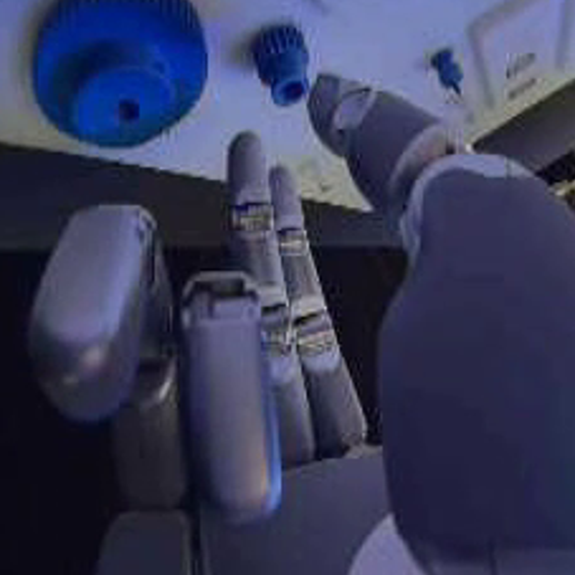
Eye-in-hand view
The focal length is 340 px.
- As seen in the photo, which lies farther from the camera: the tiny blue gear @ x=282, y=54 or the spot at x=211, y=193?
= spot at x=211, y=193
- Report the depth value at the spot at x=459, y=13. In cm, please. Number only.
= 13.2
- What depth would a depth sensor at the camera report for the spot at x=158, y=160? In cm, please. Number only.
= 17.1
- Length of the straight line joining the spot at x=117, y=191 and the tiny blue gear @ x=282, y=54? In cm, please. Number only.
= 12.7
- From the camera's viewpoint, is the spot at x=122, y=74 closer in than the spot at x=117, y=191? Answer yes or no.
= Yes
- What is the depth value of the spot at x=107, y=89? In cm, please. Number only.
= 9.3
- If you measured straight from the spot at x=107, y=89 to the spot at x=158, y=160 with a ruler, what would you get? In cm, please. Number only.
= 7.9
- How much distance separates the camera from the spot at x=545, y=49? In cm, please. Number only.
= 15.9
